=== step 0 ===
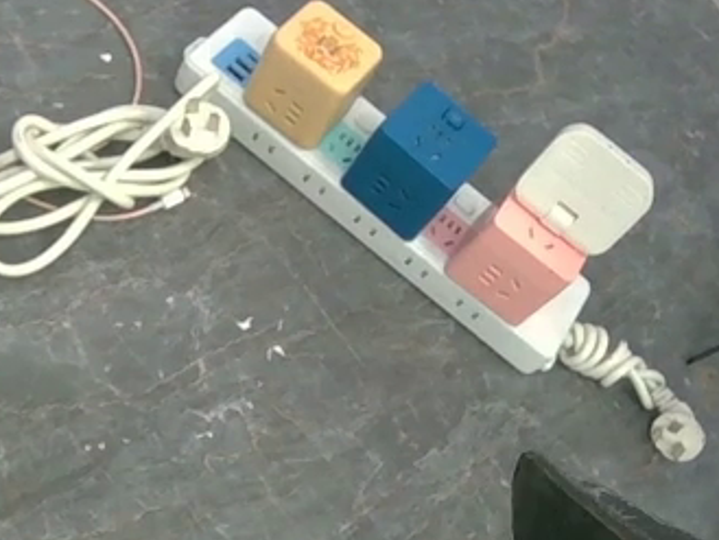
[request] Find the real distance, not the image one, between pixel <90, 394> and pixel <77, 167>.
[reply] 13.9 cm
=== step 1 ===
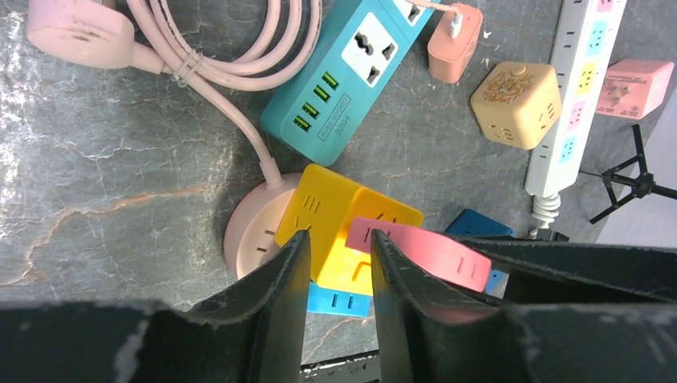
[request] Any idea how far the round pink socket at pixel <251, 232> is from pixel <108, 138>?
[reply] 9.8 cm
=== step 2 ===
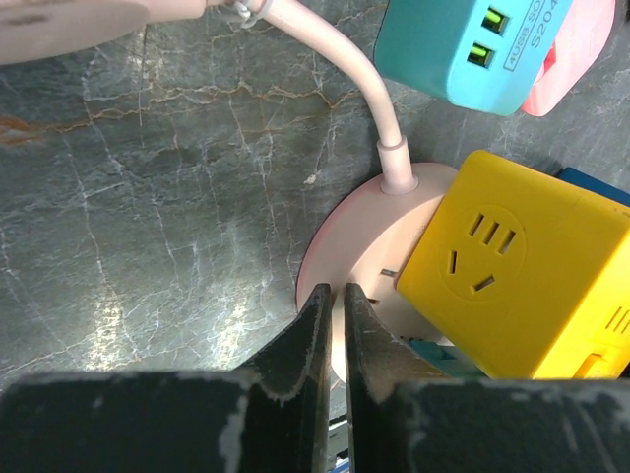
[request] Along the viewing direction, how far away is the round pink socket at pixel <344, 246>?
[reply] 15.0 cm
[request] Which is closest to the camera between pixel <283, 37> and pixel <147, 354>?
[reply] pixel <283, 37>
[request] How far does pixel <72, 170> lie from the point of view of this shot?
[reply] 10.4 cm
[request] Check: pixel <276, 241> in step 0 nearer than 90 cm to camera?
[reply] yep
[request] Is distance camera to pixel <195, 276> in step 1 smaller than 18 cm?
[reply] nope
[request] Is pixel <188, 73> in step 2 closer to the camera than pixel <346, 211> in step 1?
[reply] yep
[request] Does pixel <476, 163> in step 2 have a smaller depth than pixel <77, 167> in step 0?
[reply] yep
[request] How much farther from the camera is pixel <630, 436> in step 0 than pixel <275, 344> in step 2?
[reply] 55.1 cm
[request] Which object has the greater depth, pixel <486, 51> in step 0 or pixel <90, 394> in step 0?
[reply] pixel <486, 51> in step 0
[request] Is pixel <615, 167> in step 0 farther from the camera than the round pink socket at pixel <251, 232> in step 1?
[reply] yep
